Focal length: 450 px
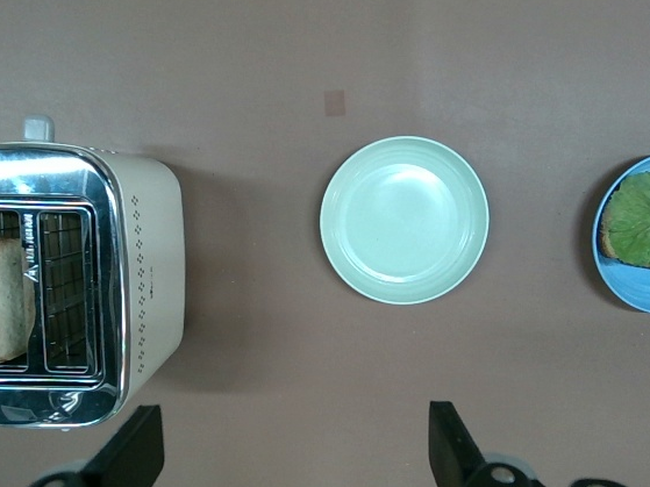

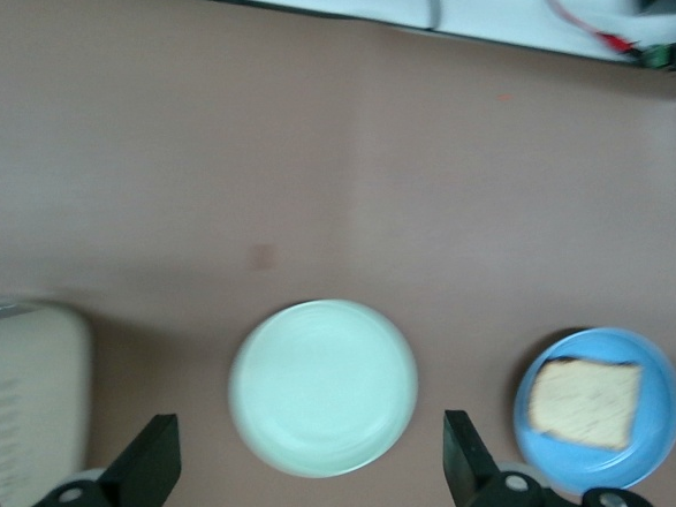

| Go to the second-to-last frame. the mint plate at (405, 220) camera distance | 54.8 centimetres |
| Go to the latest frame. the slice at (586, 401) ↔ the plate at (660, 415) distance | 9.8 centimetres |
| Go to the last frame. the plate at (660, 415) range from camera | 53.3 centimetres |
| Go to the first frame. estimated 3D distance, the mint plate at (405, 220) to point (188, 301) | 28.8 centimetres |
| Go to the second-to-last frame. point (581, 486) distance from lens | 9.9 centimetres |
